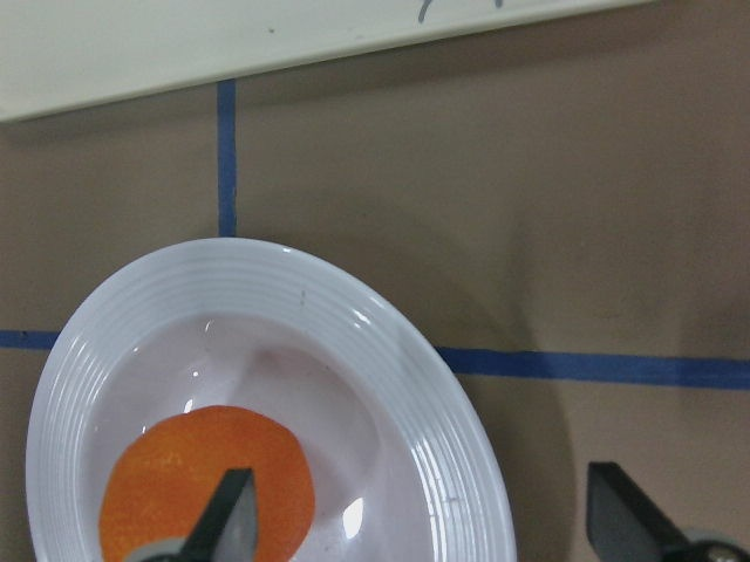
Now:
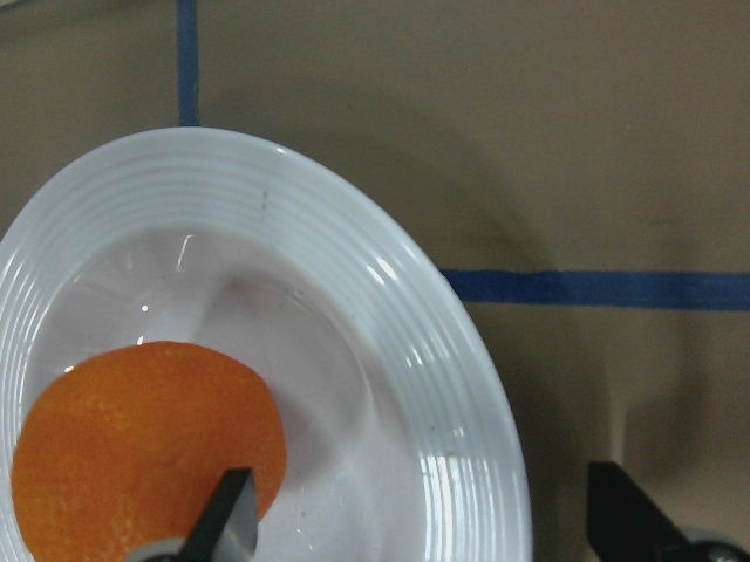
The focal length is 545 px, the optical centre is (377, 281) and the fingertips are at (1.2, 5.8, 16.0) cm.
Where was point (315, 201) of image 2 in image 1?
[345, 302]
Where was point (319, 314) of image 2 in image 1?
[342, 384]
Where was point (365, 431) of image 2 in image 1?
[380, 478]
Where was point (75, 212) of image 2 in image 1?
[137, 299]
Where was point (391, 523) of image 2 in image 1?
[402, 556]
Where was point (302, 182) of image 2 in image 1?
[334, 286]
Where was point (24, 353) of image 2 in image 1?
[84, 413]
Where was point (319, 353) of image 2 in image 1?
[341, 414]
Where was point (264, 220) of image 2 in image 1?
[301, 313]
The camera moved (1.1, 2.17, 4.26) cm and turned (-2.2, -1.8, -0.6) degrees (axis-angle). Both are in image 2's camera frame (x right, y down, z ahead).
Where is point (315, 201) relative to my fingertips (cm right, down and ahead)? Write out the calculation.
In image 1: (345, 302)
Lens distortion: small
With the camera's turn undone = (345, 302) rotated by (2.2, 1.8, 0.6) degrees = (362, 281)
Parallax in y = 281 - 201 = 80 px
Pixels from centre = 281 - 281 = 0 px
Depth = (focal length × move down - pixels from centre × move ahead) / parallax = (545 × 2.17 - 0 × 4.26) / 80 = (1182.65 - 0) / 80 = 1182.65 / 80 = 14.8 cm
Right of the camera = (x - centre x) × depth / focal length = (315 - 377) × 14.8 / 545 = -1.7 cm
Down from the camera = (y - centre y) × depth / focal length = (201 - 281) × 14.8 / 545 = -2.2 cm
From the fingertips = (right, down, depth) - fingertips = (-1.7, -2.2, 14.8) - (1.2, 5.8, 16.0) = (-2.9, -8.0, -1.2) cm
Would the fingertips close on that exact spot? no
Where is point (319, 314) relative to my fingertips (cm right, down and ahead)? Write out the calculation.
In image 1: (342, 384)
Lens distortion: small
With the camera's turn undone = (342, 384) rotated by (2.2, 1.8, 0.6) degrees = (358, 362)
Parallax in y = 362 - 314 = 48 px
Pixels from centre = 362 - 281 = 81 px
Depth = (focal length × move down - pixels from centre × move ahead) / parallax = (545 × 2.17 - 81 × 4.26) / 48 = (1182.65 - 345.06) / 48 = 837.59 / 48 = 17.4 cm
Right of the camera = (x - centre x) × depth / focal length = (319 - 377) × 17.4 / 545 = -1.9 cm
Down from the camera = (y - centre y) × depth / focal length = (314 - 281) × 17.4 / 545 = 1.1 cm
From the fingertips = (right, down, depth) - fingertips = (-1.9, 1.1, 17.4) - (1.2, 5.8, 16.0) = (-3.1, -4.7, 1.4) cm
Would the fingertips close on that exact spot? no
